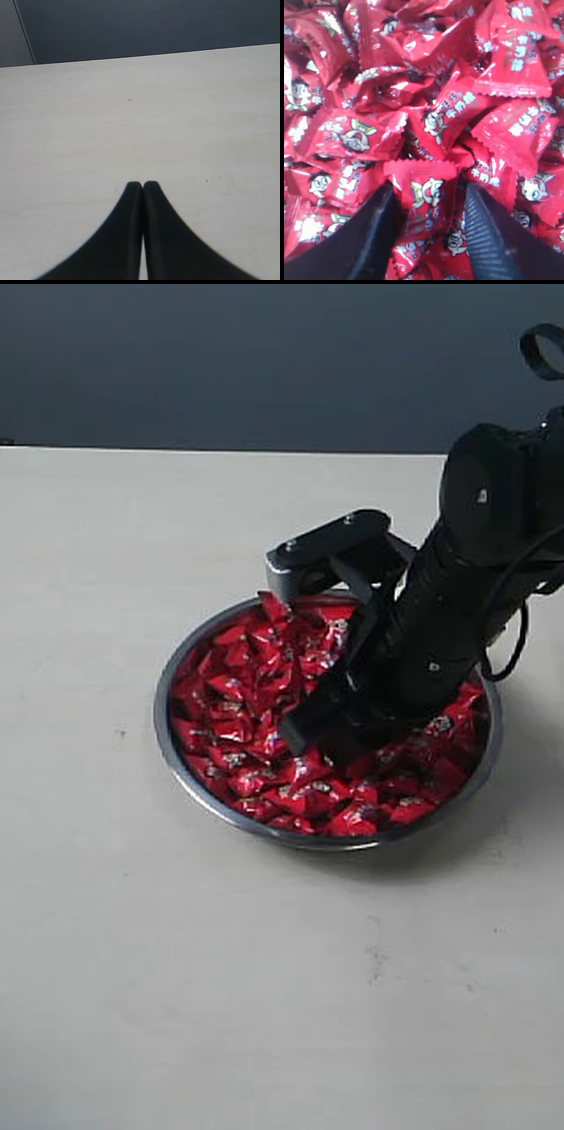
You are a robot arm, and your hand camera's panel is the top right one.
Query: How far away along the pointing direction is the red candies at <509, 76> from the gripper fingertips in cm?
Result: 1.4 centimeters
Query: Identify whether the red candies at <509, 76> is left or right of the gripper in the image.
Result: Right
